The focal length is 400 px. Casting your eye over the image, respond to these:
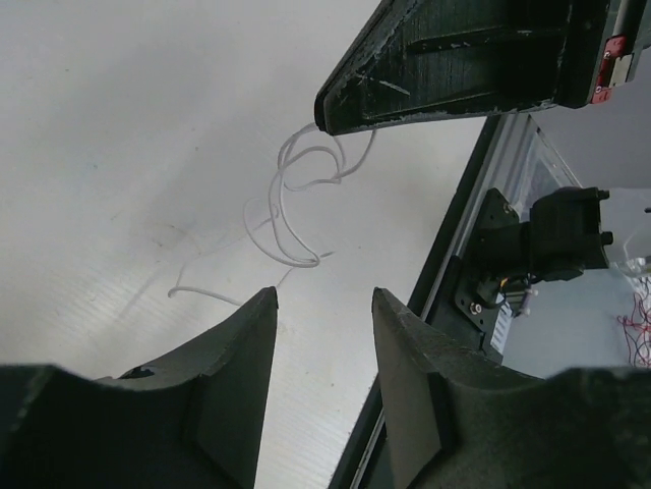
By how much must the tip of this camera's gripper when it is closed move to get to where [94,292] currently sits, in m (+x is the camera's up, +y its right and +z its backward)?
(-0.011, -0.156, -0.118)

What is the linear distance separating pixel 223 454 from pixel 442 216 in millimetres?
458

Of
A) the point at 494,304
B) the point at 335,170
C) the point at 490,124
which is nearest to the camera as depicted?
the point at 335,170

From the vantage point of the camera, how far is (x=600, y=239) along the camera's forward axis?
38.6 centimetres

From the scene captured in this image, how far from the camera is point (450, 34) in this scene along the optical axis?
0.132 metres

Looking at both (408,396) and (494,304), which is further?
(494,304)

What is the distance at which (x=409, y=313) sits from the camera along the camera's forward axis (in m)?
0.117

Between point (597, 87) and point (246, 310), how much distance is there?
13.5 centimetres

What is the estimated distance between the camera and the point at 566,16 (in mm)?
125

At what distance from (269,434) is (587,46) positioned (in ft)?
1.033

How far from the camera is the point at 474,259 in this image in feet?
1.640

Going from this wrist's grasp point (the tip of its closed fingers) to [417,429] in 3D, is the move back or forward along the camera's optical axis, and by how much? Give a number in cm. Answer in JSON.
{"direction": "back", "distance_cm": 7.3}

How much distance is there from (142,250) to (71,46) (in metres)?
0.157

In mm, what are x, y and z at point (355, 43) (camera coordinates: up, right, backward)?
(71, 9, -135)

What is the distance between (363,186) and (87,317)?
11.02 inches

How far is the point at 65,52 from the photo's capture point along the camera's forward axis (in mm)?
284

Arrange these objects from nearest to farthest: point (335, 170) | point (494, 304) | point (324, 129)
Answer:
point (324, 129), point (335, 170), point (494, 304)

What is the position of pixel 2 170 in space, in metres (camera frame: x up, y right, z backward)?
(0.051, -0.207, -0.250)

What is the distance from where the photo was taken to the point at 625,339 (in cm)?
72.6

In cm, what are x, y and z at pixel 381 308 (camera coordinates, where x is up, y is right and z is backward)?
(-1.8, 1.7, -12.5)

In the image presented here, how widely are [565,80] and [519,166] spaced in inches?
21.21

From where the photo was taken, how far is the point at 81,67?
28.8 centimetres

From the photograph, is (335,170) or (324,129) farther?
(335,170)

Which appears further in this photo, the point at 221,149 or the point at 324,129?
the point at 221,149

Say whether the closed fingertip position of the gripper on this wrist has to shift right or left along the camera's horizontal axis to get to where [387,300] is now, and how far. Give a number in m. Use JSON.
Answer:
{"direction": "right", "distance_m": 0.020}

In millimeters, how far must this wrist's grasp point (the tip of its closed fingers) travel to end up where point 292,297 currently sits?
207

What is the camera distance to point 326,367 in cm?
36.0
